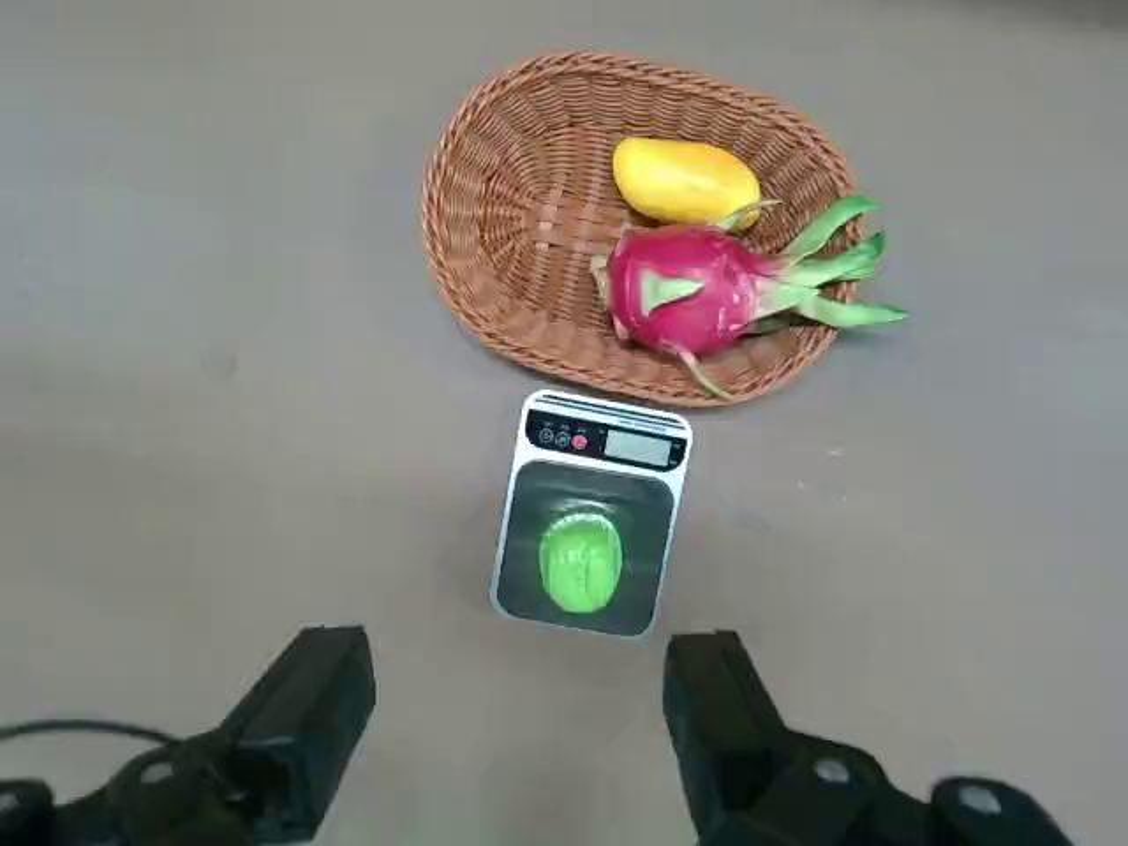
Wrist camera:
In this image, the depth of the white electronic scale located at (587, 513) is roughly 59.1 cm.
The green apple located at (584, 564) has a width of 6.3 cm.
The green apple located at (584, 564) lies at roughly 51.7 cm from the camera.
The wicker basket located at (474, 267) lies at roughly 57.4 cm from the camera.
